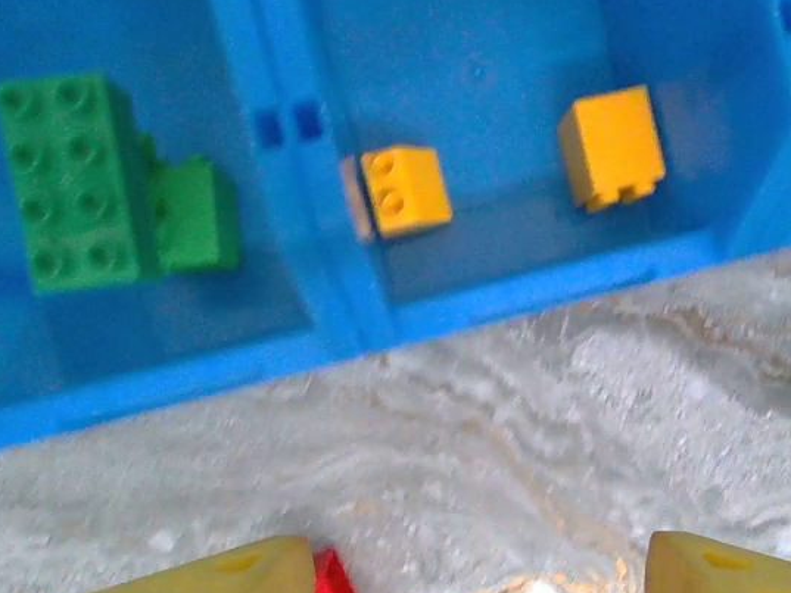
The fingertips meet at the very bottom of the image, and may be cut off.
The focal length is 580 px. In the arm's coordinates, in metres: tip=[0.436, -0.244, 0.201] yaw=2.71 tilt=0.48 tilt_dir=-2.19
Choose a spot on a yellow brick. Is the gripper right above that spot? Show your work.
Yellow brick: at (607, 134)
Where the gripper would land: (440, 433)
Gap right in the picture ≈ 0.069 m
Gap up in the picture ≈ 0.128 m
Picture right, in the arm's axes = (cos(yaw), sin(yaw)) = (cos(2.71), sin(2.71)) = (-0.908, 0.418)
Picture up, in the arm's axes = (-sin(yaw), cos(yaw)) = (-0.418, -0.908)
Move = gap right × picture right + gap up × picture up = 0.069 × (-0.908, 0.418) + 0.128 × (-0.418, -0.908) = (-0.116, -0.087) m
New position = tip + move = (0.436, -0.244) + (-0.116, -0.087) = (0.320, -0.331) m
Length of the move = √((-0.116)² + (-0.087)²) = 0.145 m
Lined up (within 0.02 m)? 0.145 ≥ 0.02, so no
